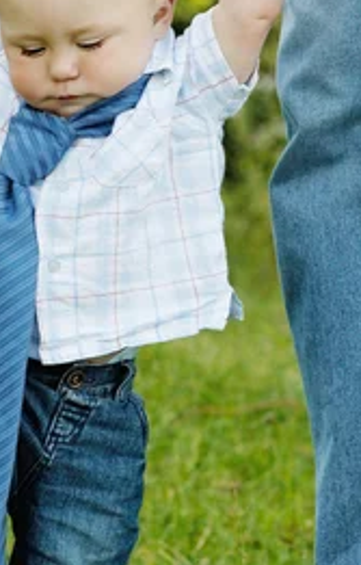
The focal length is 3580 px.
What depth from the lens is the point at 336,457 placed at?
455 centimetres

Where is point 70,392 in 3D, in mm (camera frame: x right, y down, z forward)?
(-131, 131, 4246)

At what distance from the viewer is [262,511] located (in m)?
6.46

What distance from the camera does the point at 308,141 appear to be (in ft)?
15.0

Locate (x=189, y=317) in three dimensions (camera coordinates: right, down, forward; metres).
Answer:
(0.01, 0.04, 4.15)

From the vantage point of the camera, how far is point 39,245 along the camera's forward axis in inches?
164

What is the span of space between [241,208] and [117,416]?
979 centimetres

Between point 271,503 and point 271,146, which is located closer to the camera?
point 271,503

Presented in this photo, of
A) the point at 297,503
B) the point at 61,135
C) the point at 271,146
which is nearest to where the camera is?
the point at 61,135

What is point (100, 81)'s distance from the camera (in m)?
4.23

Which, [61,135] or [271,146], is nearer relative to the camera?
[61,135]

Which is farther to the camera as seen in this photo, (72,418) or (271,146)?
(271,146)

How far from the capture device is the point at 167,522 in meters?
6.34

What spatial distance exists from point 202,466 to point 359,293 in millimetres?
2472

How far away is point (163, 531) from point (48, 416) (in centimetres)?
201

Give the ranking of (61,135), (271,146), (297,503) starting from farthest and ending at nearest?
(271,146), (297,503), (61,135)

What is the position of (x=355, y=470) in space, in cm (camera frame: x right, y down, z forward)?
(22, 24, 451)

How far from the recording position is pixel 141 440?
14.4 feet

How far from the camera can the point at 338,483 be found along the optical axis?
4543mm

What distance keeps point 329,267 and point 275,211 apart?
0.52 ft

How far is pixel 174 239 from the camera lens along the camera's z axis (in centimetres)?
418

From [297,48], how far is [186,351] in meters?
3.69

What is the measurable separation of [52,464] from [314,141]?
1.94ft
